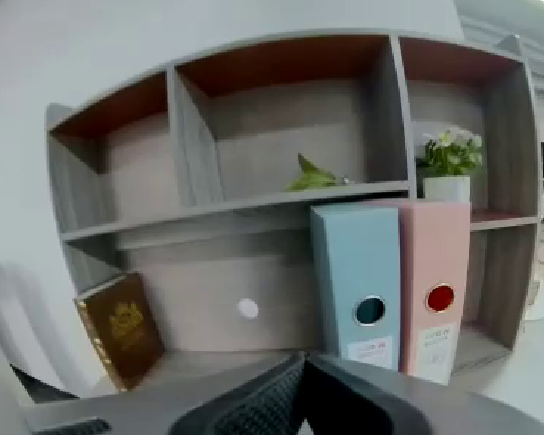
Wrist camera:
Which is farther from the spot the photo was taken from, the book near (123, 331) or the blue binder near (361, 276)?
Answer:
The book is deeper.
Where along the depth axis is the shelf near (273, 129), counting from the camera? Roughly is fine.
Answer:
That's 40 centimeters.
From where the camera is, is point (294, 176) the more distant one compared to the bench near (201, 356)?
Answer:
No
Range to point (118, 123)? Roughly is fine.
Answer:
That's 42 centimeters.
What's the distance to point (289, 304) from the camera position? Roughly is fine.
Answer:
Depth: 44 centimeters.
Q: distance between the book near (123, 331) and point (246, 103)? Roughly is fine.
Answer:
Around 51 centimeters, point to point.
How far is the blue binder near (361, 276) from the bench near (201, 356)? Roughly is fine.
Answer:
That's roughly 49 centimeters.
